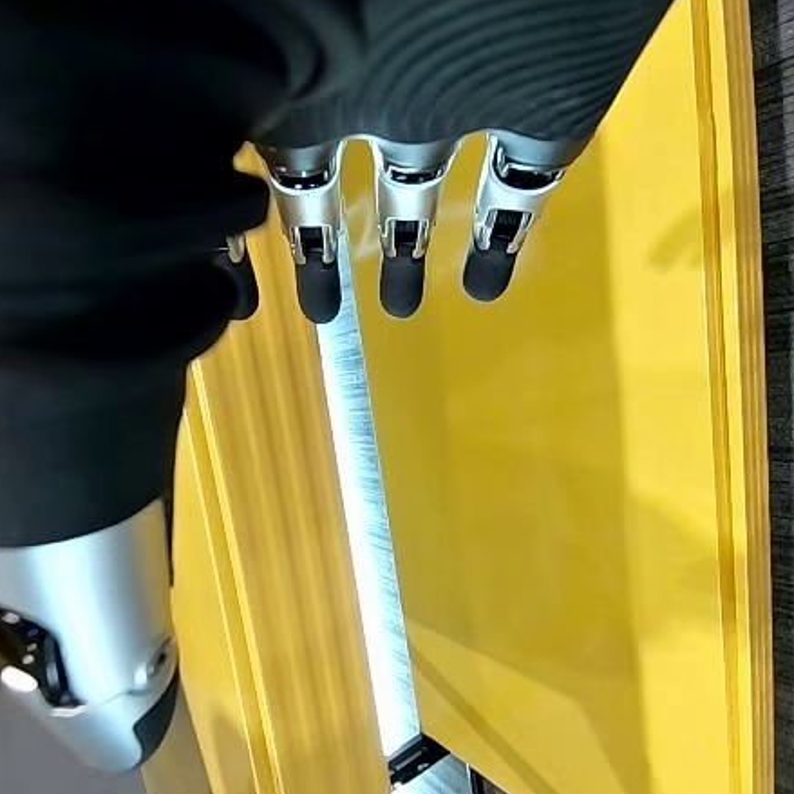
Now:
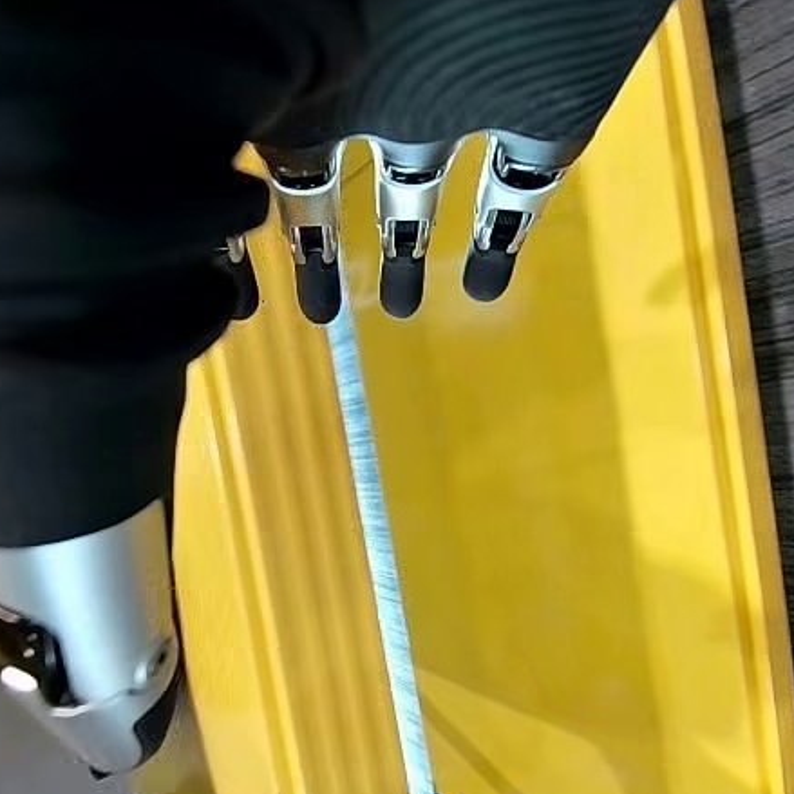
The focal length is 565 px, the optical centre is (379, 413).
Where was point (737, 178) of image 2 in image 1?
[765, 131]
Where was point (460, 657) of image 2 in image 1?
[447, 608]
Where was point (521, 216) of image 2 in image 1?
on the gripper
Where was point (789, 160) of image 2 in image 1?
out of view
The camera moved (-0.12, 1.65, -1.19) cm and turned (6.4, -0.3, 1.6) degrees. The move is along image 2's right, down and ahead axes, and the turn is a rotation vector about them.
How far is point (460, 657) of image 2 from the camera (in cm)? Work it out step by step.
Match in image 1: (447, 608)
Lens distortion: small
Corrected for the turn = (447, 608) rotated by (-6.4, 0.3, -1.6) degrees = (460, 680)
Parallax in y = 680 - 657 = 23 px
Pixels from centre = 680 - 413 = 267 px
Depth = (focal length * move down - pixels from centre * move ahead) / parallax = (565 * 1.65 - 267 * (-1.19)) / 23 = (932.25 - (-317.73)) / 23 = 1249.98 / 23 = 54.3 cm
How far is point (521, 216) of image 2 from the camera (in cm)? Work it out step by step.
Match in image 1: it moves with the camera, so can't triangulate
Estimated depth: about 13.3 cm
